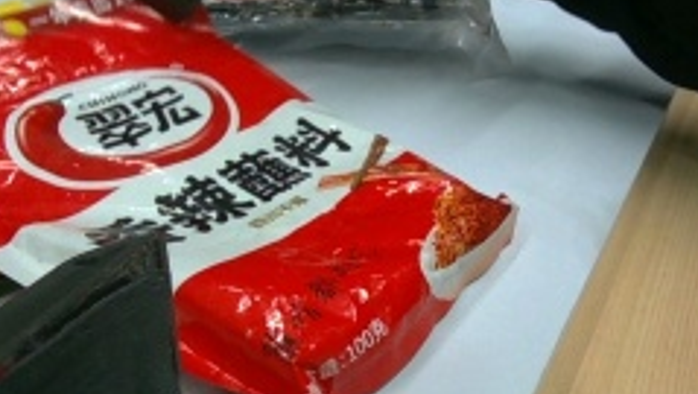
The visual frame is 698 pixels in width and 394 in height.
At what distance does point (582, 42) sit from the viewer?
44.2 cm

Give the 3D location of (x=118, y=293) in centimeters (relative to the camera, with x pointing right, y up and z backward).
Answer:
(-2.6, -1.1, -7.4)

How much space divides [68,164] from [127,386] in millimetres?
172

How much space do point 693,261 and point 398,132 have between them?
15.2 centimetres

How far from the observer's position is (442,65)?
1.267 feet

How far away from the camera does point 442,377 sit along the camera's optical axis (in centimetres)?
18.9

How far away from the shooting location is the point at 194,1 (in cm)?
30.0

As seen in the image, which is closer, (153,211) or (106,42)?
(153,211)

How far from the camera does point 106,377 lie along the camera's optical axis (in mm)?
72

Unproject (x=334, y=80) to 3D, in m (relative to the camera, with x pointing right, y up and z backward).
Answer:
(-0.007, 0.064, -0.357)

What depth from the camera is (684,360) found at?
0.222 metres

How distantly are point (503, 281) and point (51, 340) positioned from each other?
0.607 ft

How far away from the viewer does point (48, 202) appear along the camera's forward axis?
0.705 feet

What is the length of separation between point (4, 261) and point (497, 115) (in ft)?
0.781

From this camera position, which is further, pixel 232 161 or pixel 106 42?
pixel 106 42

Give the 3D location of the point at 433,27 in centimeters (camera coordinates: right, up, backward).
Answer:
(4.9, 9.5, -36.1)

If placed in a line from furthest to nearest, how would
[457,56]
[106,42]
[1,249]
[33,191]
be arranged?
[457,56], [106,42], [33,191], [1,249]

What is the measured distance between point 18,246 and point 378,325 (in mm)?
109

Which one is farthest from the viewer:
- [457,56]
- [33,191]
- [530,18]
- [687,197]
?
[530,18]

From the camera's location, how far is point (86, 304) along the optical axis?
0.070m

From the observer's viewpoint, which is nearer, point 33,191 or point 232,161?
point 33,191

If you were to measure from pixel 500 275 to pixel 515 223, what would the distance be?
2.2 cm

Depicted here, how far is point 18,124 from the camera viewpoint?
0.242m
